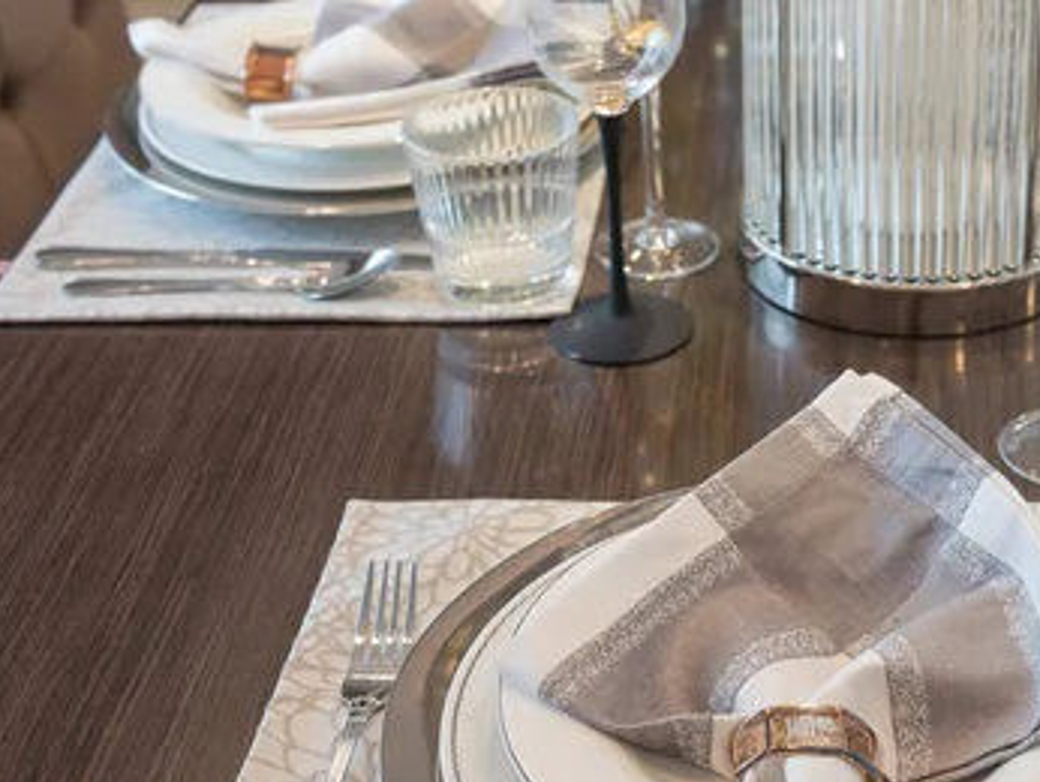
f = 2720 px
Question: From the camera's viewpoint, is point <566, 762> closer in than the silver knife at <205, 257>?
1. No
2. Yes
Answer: 2. Yes

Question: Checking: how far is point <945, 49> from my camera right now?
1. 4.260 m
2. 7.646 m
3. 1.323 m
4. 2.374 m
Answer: 3. 1.323 m

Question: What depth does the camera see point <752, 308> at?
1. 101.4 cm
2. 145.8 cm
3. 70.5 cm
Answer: 2. 145.8 cm

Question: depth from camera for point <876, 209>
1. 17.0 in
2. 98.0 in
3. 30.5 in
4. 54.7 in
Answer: 4. 54.7 in

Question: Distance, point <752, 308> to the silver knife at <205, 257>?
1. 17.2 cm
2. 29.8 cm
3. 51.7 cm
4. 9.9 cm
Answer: 2. 29.8 cm

